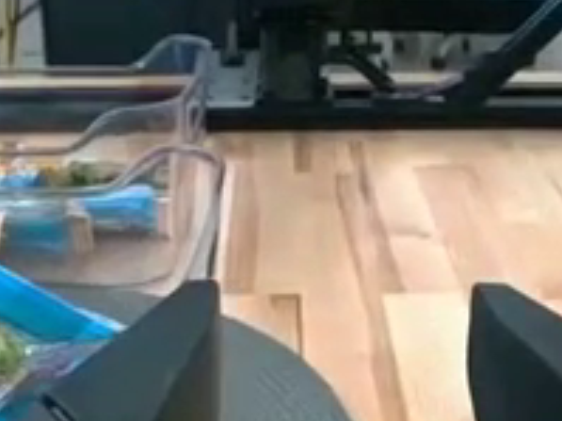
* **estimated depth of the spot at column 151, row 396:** 3.0 inches
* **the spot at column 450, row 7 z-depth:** 29.0 inches
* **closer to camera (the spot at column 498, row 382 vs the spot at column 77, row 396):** The spot at column 77, row 396
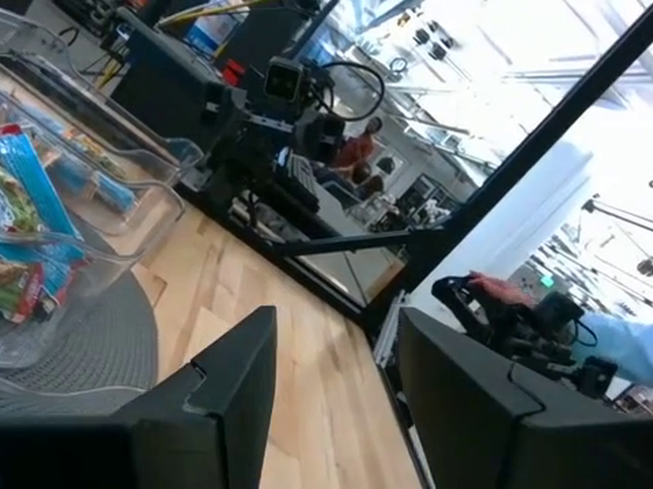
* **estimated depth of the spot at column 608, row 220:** 112.7 inches
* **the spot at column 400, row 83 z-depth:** 138.7 inches
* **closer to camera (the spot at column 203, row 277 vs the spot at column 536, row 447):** The spot at column 536, row 447
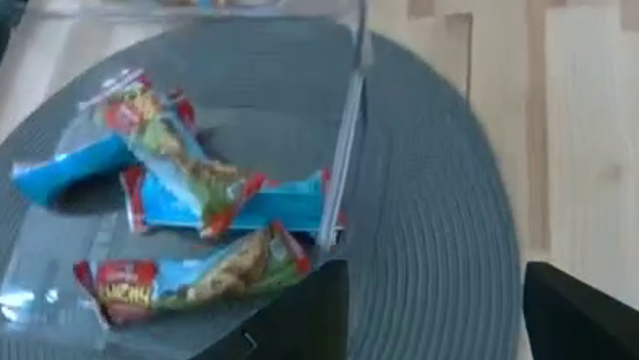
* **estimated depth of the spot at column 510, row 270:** 10.0 inches
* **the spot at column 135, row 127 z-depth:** 11.5 inches
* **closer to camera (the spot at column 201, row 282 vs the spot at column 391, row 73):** The spot at column 201, row 282
